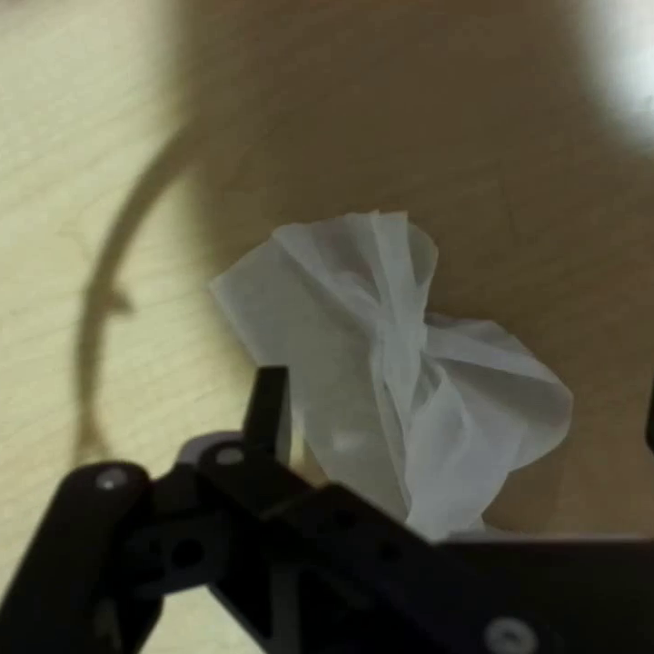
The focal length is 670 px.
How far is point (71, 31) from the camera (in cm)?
25.0
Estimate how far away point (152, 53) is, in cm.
24.2
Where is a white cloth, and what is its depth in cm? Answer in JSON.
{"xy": [432, 407], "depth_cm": 21.8}
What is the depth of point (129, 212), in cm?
24.5
